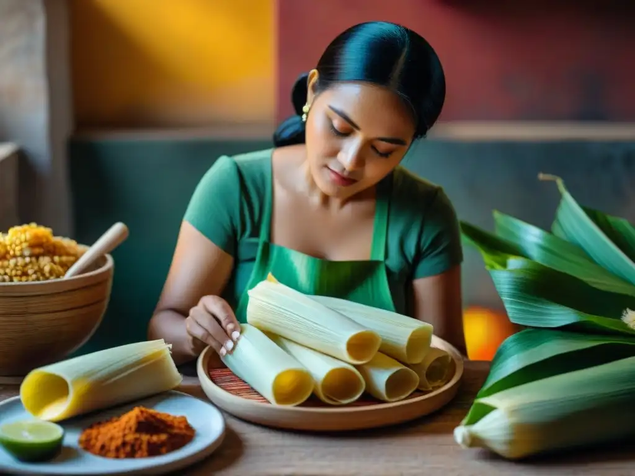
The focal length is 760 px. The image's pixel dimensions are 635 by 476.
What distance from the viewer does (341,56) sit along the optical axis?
1.30 metres

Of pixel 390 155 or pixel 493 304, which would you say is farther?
pixel 493 304

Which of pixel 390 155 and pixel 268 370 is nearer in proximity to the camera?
pixel 268 370

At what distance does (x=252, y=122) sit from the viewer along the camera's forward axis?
2299mm

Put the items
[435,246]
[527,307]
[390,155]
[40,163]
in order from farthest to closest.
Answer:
1. [40,163]
2. [435,246]
3. [390,155]
4. [527,307]

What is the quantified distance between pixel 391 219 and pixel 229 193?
0.33 metres

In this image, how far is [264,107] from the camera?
7.55 ft

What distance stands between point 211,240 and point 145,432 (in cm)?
64

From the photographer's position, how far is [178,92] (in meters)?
2.26

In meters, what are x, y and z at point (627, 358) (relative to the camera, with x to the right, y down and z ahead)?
(0.42, 0.16, 1.02)

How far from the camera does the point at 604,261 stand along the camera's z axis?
1306 mm

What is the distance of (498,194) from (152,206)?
983 millimetres

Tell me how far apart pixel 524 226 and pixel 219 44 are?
1238 mm

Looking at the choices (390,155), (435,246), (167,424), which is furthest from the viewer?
(435,246)

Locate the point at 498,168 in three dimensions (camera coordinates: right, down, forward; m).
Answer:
(0.51, -0.20, 2.15)

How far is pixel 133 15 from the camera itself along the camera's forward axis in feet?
7.21

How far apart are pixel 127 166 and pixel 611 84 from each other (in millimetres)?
1459

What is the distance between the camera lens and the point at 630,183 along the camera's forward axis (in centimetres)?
217

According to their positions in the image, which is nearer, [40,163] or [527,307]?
[527,307]

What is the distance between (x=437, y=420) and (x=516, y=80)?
4.88ft

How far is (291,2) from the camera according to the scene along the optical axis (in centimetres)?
217

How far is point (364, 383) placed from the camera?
3.46ft

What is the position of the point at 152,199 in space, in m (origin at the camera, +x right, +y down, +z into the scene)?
(-0.46, -0.11, 2.11)
